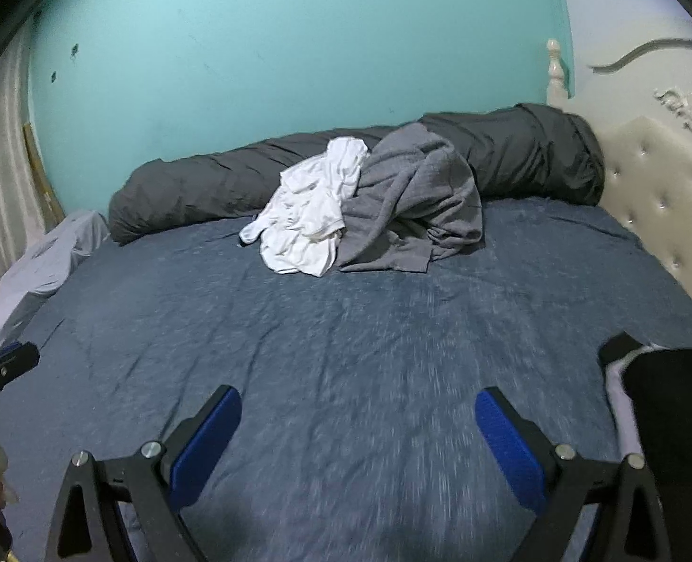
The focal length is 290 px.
Say the depth of pixel (251, 204). I need it in mm. No need to be exact. Digits only.
=> 798
Please compute the straight-line distance between pixel (295, 333) and pixel (293, 222). I need it in mm. No need to be exact. Digits only.
=> 289
How much distance separates the camera from pixel (560, 282) (mm)? No need to be exact. Digits only.
=> 420
Measure pixel (495, 86) to pixel (560, 282), straight line. I need it in mm. No need to be exact. Digits only.
=> 769
